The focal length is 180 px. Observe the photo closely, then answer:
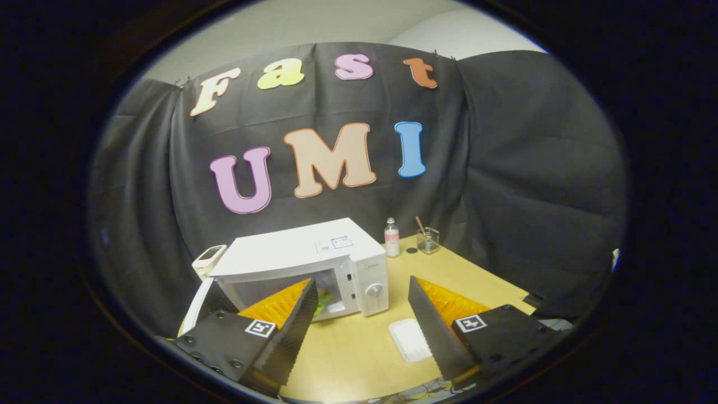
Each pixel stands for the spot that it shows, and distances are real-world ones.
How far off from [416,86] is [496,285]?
3.531 ft

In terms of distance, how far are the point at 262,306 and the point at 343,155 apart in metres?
0.699

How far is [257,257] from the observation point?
37.3 cm

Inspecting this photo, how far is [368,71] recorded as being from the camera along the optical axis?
63.2cm

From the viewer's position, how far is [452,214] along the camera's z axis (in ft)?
3.231

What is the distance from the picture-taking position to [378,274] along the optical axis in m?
0.383

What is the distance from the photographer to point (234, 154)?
1.915 ft

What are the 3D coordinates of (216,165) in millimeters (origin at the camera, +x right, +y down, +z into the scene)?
(-598, -204, 571)

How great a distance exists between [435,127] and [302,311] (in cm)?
99.8

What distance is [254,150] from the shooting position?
0.608 m

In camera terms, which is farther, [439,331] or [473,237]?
[473,237]

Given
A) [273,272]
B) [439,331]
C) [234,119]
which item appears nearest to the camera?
[439,331]

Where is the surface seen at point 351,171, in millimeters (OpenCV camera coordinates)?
(-27, -169, 745)

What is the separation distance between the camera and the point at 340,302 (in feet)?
1.479

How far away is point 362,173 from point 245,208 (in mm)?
530

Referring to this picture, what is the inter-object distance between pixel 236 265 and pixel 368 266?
309 millimetres

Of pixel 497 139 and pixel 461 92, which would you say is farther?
pixel 461 92

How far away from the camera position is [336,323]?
0.413m

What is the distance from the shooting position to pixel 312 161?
2.250ft

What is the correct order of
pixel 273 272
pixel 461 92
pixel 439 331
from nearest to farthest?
pixel 439 331
pixel 273 272
pixel 461 92

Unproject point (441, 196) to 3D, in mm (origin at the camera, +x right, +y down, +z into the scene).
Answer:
(461, -68, 922)

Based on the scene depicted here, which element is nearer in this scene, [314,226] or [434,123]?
[314,226]

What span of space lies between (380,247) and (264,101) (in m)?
0.772
